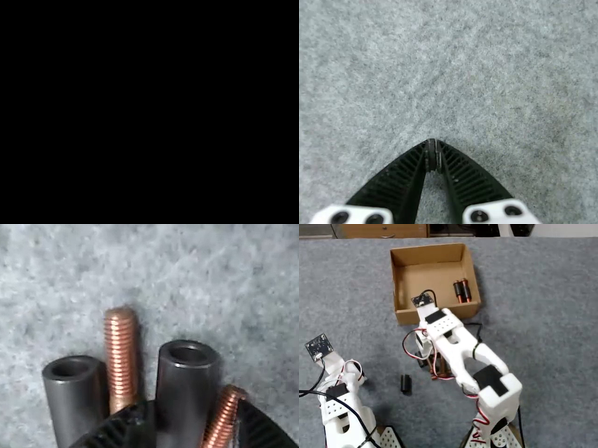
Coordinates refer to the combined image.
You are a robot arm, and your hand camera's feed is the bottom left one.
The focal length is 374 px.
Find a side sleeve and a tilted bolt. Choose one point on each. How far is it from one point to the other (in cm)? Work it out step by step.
Side sleeve: pixel (75, 396), depth ≈ 11.2 cm
Tilted bolt: pixel (209, 446), depth ≈ 12.6 cm
Gap in the image plane ≈ 4.5 cm
Depth gap = 12.6 - 11.2 = 1.4 cm
Distance = √(gap in the image plane² + depth gap²) = √(4.5² + 1.4²) = 4.7 cm
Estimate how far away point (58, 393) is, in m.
0.112
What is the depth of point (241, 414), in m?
0.119
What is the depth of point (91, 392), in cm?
11.5
